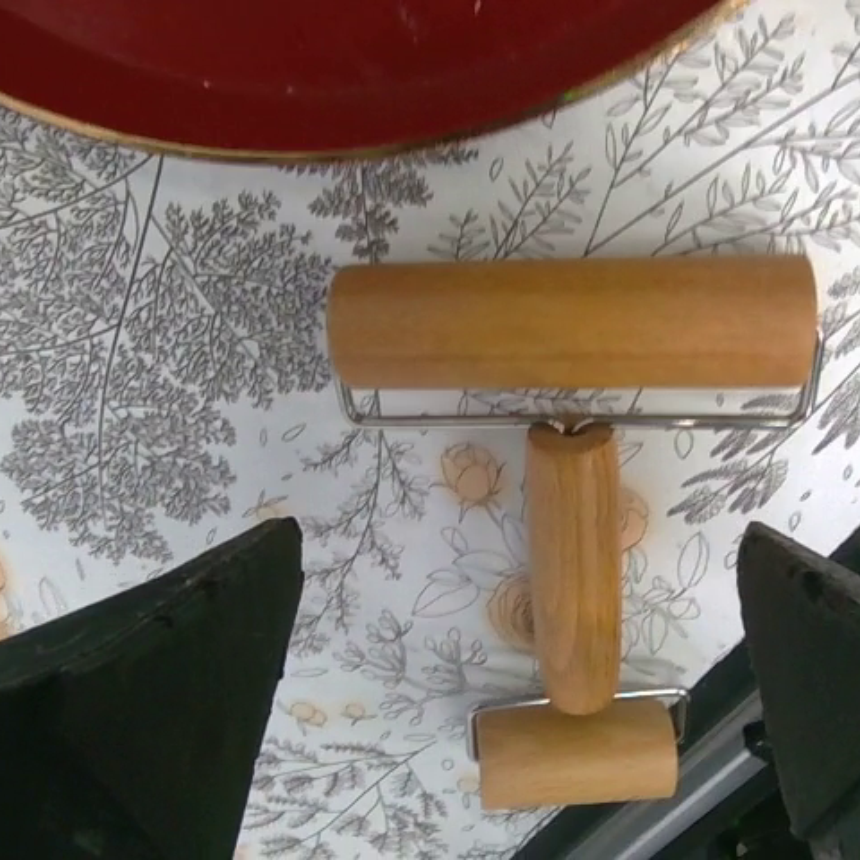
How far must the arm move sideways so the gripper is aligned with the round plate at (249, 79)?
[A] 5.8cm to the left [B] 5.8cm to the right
A
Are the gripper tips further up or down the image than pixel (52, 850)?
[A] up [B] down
A
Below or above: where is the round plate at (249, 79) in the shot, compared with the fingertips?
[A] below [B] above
B
